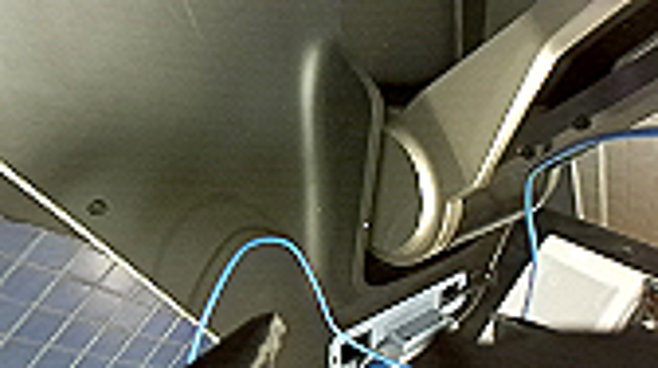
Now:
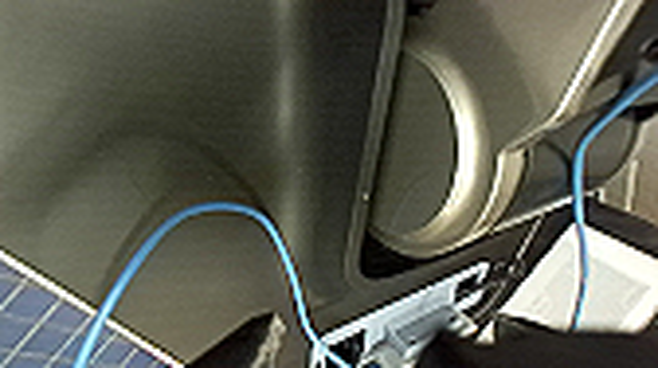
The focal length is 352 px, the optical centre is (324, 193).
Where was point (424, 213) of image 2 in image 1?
[405, 236]
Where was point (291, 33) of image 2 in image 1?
[311, 122]
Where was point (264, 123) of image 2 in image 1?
[294, 180]
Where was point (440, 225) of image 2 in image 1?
[416, 243]
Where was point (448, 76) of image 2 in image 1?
[413, 150]
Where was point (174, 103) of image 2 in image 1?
[239, 174]
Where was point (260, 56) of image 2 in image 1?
[291, 138]
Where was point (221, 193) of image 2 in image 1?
[266, 229]
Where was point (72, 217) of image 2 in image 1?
[178, 251]
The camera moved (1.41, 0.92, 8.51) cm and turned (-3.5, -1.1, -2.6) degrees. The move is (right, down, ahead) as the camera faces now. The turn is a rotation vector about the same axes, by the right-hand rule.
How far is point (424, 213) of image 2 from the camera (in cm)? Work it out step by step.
Same point in image 1: (405, 236)
Lens distortion: small
Corrected for the turn = (405, 236) rotated by (3.5, 1.1, 2.6) degrees = (410, 218)
Disparity in x = 410 - 424 = -14 px
Pixels from centre = 410 - 324 = 86 px
Depth = (focal length * move right - pixels from centre * move ahead) / disparity = (352 * 1.41 - 86 * 8.51) / (-14) = (496.32 - 731.86) / (-14) = -235.54 / (-14) = 16.8 cm
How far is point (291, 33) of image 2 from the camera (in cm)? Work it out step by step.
Same point in image 1: (311, 122)
Lens distortion: small
Corrected for the turn = (311, 122) rotated by (3.5, 1.1, 2.6) degrees = (321, 99)
Disparity in y = 99 - 33 = 66 px
Pixels from centre = 99 - 193 = -94 px
Depth = (focal length * move down - pixels from centre * move ahead) / disparity = (352 * 0.92 - (-94) * 8.51) / 66 = (323.84 - (-799.94)) / 66 = 1123.78 / 66 = 17.0 cm
